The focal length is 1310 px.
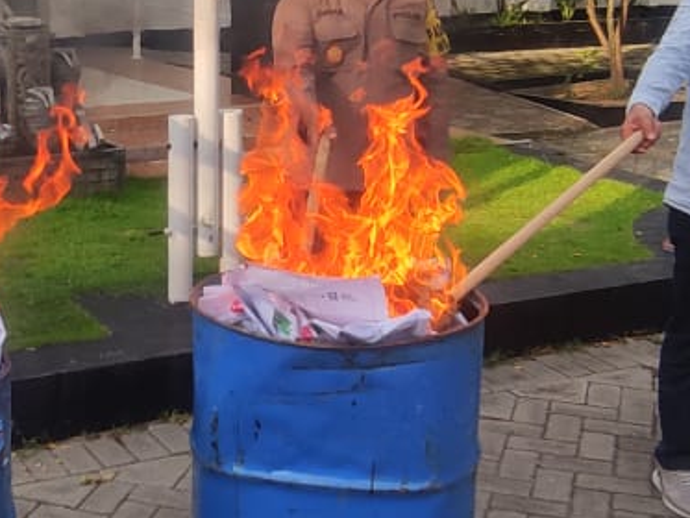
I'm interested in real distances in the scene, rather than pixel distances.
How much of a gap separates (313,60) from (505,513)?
1644 millimetres

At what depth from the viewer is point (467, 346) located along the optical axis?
284 centimetres

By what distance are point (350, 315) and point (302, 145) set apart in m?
1.79

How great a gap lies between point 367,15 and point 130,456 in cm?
174

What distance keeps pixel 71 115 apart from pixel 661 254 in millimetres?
2937

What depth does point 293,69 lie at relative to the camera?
4.54 meters

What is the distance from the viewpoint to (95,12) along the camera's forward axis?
454 inches

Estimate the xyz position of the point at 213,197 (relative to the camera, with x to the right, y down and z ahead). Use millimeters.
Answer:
(-537, -254, 5330)

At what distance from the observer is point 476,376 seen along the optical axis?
9.49 feet

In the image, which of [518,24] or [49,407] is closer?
[49,407]

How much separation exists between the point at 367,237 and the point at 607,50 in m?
10.1

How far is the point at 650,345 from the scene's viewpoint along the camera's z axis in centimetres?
601

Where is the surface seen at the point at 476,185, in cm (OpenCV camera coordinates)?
(76, -44, 799)

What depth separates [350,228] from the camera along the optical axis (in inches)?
134

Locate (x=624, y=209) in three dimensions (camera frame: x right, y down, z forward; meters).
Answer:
(1.50, -0.27, 7.52)

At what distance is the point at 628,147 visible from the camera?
11.4 feet

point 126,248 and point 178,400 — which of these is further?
point 126,248

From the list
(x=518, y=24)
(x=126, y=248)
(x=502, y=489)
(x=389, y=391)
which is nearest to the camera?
(x=389, y=391)

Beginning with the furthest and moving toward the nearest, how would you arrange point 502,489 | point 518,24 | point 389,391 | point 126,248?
point 518,24
point 126,248
point 502,489
point 389,391

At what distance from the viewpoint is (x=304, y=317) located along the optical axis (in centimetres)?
285

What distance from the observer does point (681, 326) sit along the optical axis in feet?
14.1

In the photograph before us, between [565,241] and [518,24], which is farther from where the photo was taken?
[518,24]

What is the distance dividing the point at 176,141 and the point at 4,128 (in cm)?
215
